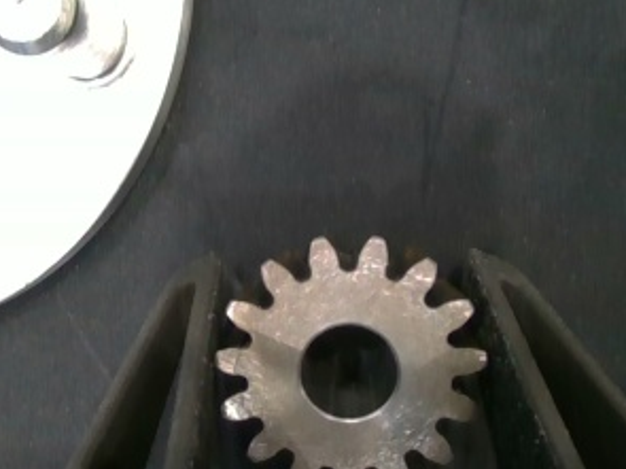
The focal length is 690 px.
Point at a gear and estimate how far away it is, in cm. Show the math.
Location: (340, 298)
Edge pixels: (327, 467), (377, 239)
Span in pixels = sqrt((377 - 327)^2 + (467 - 239)^2) = 233 px
True span: about 3.9 cm
Distance from the camera = focal length * true span / span in pixels = 690 * 3.9 / 233 = 11.5 cm
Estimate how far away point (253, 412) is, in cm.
11.5
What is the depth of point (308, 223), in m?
0.128
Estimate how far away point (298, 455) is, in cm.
11.5
